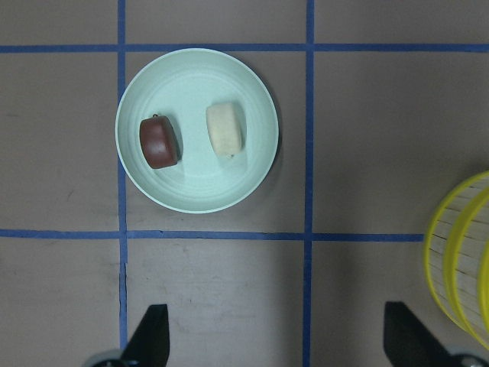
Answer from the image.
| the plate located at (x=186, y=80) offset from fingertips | Left 3.5 inches, up 6.2 inches and forward 12.0 inches |
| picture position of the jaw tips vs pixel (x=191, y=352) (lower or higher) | Higher |
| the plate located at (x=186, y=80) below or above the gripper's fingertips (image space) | Above |
